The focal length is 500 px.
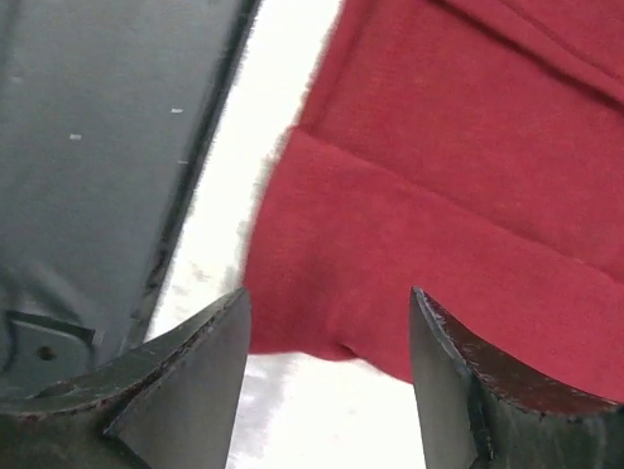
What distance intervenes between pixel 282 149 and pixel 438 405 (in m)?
0.118

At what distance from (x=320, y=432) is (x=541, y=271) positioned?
12.7cm

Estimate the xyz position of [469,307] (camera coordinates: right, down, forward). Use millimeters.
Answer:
(70, 33, 217)

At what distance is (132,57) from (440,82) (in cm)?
11.6

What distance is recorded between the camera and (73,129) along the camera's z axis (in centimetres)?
18.2

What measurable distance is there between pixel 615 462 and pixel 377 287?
16.5 centimetres

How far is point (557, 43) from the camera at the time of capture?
0.198 meters

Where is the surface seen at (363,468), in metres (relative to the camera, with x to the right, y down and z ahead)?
(0.025, 0.115, 0.241)

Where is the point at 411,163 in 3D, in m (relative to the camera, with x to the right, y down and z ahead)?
(0.041, -0.029, 0.202)

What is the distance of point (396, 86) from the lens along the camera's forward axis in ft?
0.635

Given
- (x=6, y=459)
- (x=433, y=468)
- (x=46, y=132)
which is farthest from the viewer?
(x=46, y=132)

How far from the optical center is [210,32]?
0.182 meters

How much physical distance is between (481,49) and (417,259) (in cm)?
8.9

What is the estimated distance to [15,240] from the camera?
0.619 feet

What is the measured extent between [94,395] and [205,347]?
31 millimetres

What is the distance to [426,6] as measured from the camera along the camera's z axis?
18.7 cm

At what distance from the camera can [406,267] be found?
0.207 meters

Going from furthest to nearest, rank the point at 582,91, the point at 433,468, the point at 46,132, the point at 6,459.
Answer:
the point at 582,91 > the point at 46,132 > the point at 433,468 > the point at 6,459

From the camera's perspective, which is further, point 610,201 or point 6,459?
point 610,201

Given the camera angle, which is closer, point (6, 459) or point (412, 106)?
point (6, 459)

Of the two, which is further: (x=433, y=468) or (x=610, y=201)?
(x=610, y=201)

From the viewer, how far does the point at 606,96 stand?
208 millimetres

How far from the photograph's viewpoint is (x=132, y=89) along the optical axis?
0.182 m
